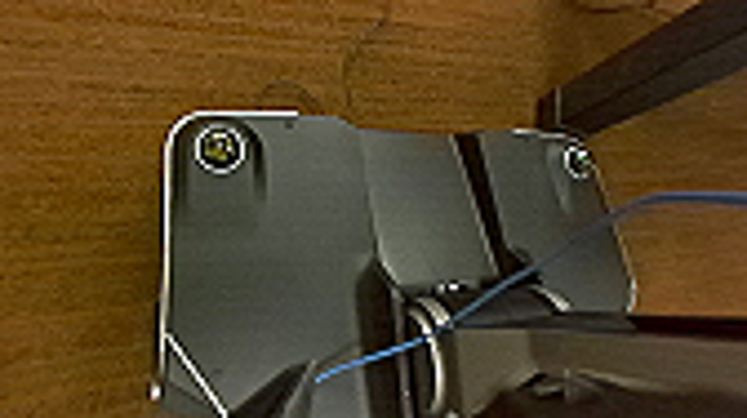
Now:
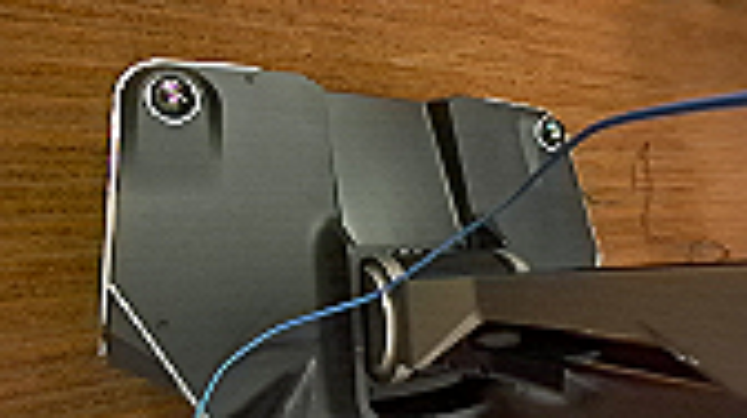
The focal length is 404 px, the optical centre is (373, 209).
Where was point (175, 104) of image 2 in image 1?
[222, 154]
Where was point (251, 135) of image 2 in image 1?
[292, 180]
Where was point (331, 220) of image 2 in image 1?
[371, 260]
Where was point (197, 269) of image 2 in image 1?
[247, 314]
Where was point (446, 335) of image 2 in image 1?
[495, 384]
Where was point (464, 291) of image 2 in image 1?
[518, 341]
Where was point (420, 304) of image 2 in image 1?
[470, 352]
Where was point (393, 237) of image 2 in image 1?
[429, 272]
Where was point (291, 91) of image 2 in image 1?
[328, 134]
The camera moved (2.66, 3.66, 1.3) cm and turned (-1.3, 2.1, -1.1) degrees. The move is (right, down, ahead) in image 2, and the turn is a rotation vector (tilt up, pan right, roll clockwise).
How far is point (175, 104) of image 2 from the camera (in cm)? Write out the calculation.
Same point in image 1: (222, 154)
Lens distortion: small
With the camera's turn undone = (222, 154) rotated by (1.3, -2.1, 1.1) degrees = (206, 141)
Parallax in y = 141 - 104 = 37 px
Pixels from centre = 141 - 209 = -68 px
Depth = (focal length × move down - pixels from centre × move ahead) / parallax = (404 × 3.66 - (-68) × 1.3) / 37 = (1478.64 - (-88.4)) / 37 = 1567.04 / 37 = 42.4 cm
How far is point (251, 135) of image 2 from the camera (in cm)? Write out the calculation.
Same point in image 1: (292, 180)
Lens distortion: small
With the camera's turn undone = (292, 180) rotated by (1.3, -2.1, 1.1) degrees = (277, 169)
Parallax in y = 169 - 135 = 34 px
Pixels from centre = 169 - 209 = -40 px
Depth = (focal length × move down - pixels from centre × move ahead) / parallax = (404 × 3.66 - (-40) × 1.3) / 34 = (1478.64 - (-52)) / 34 = 1530.64 / 34 = 45.0 cm
